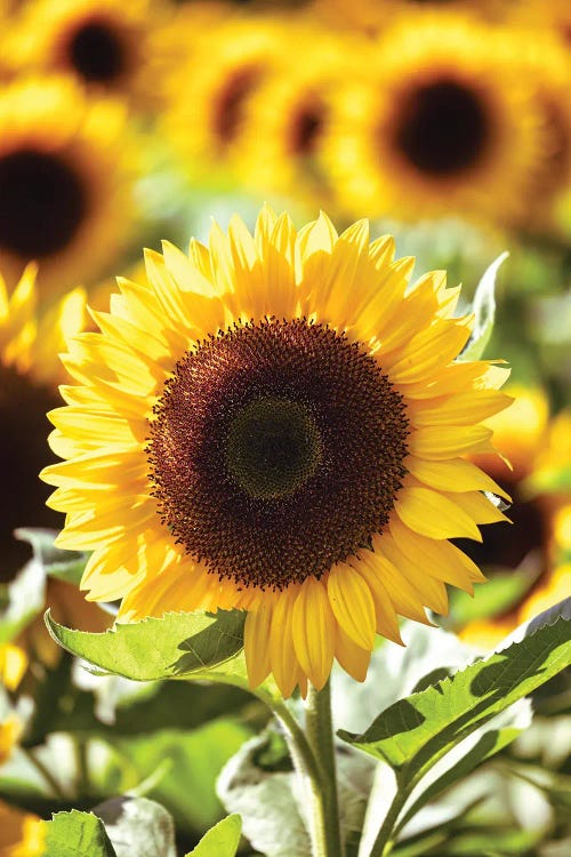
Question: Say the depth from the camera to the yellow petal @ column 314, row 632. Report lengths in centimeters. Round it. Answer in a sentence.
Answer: From the lens, the yellow petal @ column 314, row 632 is about 65 cm away.

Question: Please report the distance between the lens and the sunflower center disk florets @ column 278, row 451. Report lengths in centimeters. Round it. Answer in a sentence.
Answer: Judging by eye, the sunflower center disk florets @ column 278, row 451 are 70 cm from the camera.

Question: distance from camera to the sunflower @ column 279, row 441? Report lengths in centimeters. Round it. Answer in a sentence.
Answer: The distance from the camera to the sunflower @ column 279, row 441 comes out to 70 cm.

